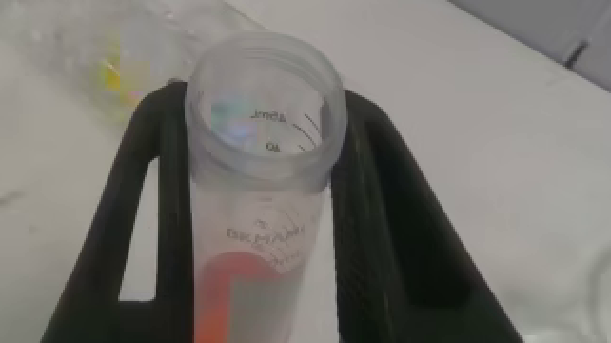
(1) Depth comparison between the spot at 10,33 and the spot at 316,258: which is farther?
Solution: The spot at 10,33
(2) the spot at 118,67 further than 520 mm from cam
Solution: No
(3) i need the depth for the spot at 303,61
Report lengths in millimetres.
Solution: 119 mm
(4) the depth at the spot at 292,201 (millimetres)?
Solution: 114 mm
(5) From this vantage point, how far off is the spot at 124,88 (millimetres)?
Solution: 358 mm
